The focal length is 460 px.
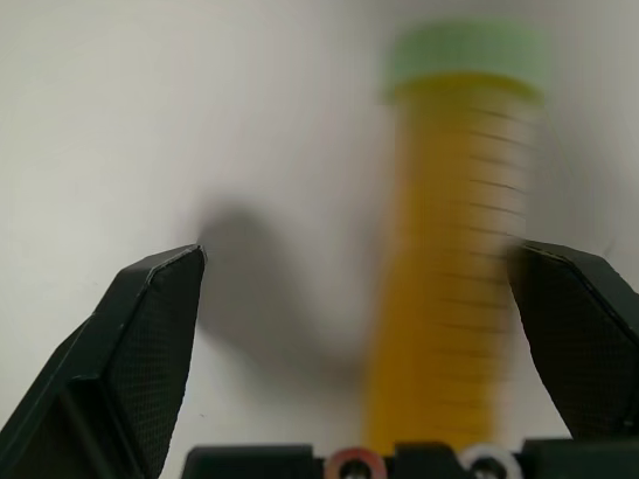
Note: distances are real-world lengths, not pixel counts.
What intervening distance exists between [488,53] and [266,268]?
66mm

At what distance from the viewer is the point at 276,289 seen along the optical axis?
0.363 ft

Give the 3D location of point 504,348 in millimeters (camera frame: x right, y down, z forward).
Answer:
(36, 21, 91)

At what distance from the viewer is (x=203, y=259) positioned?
11.0 cm

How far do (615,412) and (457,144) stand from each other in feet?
0.17

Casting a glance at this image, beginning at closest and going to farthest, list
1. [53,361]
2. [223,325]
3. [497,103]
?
[53,361], [497,103], [223,325]

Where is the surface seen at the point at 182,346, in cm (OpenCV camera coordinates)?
(-2.6, 2.1, 8.9)

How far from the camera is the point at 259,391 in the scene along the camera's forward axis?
10.9cm

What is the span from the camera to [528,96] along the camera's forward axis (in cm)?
9.1

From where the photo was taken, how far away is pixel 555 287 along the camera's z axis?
8.0cm

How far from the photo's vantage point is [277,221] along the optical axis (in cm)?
11.2

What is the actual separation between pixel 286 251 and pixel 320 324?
1.9cm

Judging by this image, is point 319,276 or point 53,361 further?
point 319,276

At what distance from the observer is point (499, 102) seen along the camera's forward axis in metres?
0.09

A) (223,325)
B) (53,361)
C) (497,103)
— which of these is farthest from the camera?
(223,325)

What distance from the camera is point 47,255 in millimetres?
117

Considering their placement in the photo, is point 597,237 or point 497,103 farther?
point 597,237

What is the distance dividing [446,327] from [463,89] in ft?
0.15

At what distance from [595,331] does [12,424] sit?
0.266ft

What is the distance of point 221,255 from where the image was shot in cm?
11.1

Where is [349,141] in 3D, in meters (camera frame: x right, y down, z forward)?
(0.007, -0.024, 0.112)

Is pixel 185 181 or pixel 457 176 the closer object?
pixel 457 176

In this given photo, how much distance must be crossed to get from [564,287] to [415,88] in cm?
4.5
